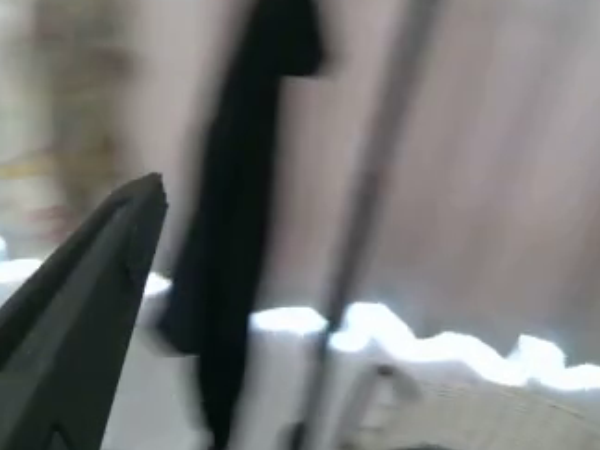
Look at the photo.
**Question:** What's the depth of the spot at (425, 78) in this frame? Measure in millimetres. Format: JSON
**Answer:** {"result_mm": 1075}

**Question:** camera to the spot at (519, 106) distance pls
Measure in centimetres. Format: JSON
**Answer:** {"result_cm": 108.1}

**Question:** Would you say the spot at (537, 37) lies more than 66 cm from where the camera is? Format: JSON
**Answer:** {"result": true}

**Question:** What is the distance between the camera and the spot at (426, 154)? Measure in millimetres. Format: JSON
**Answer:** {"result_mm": 1164}

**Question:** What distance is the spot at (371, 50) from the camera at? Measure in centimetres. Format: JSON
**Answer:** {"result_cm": 106.2}

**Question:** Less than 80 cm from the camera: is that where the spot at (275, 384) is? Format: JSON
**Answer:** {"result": false}

